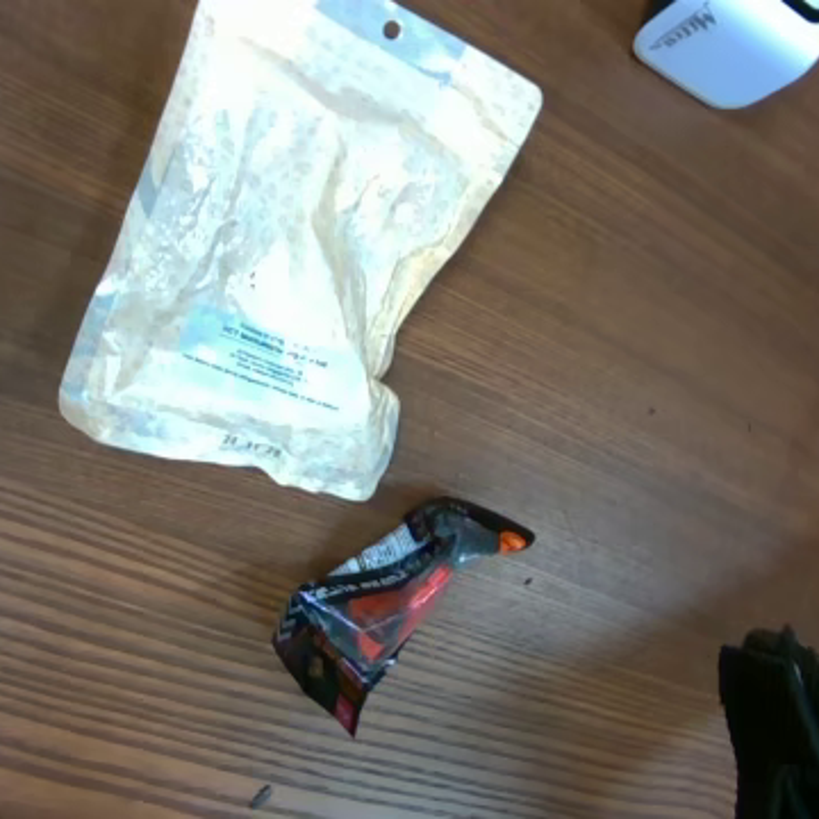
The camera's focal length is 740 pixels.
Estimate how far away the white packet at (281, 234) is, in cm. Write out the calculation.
Physical span ≈ 13.4 cm
Endpoints: (138, 182), (425, 288)
Apparent span = √((425 − 138)² + (288 − 182)²) = 306 px
Distance from the camera = focal length × physical span / apparent span = 740 × 13.4 / 306 = 32.4 cm
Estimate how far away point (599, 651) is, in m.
0.427
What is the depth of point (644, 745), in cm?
44.3
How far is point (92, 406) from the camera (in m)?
0.300
